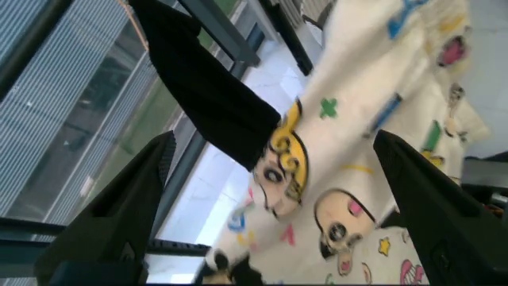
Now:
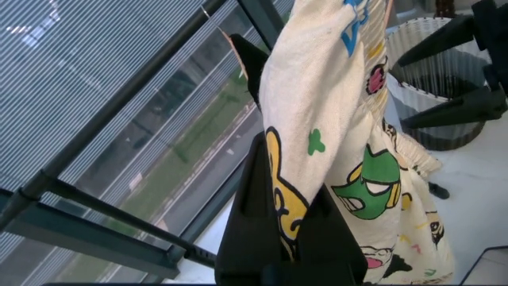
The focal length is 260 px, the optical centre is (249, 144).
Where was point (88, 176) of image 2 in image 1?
[27, 192]
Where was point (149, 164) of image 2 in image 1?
[98, 164]
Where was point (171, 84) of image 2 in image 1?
[101, 74]
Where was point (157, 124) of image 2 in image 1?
[96, 121]
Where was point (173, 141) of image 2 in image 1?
[119, 134]
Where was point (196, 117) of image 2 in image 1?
[139, 106]
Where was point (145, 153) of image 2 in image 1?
[90, 154]
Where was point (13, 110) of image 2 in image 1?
out of view
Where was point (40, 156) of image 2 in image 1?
out of view
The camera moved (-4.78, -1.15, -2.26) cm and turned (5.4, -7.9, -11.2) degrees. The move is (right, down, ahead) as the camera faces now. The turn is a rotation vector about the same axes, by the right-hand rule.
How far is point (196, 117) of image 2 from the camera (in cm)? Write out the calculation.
In image 1: (139, 106)
Lens distortion: small
Corrected for the turn = (139, 106) rotated by (-5.4, 7.9, 11.2) degrees = (187, 116)
Disparity in x = 187 - 196 = -9 px, too small to triangulate
Estimated depth ≈ 140.8 cm
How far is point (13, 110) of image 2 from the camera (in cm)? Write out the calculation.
In image 1: out of view, so can't triangulate
Estimated depth ≈ 87.5 cm
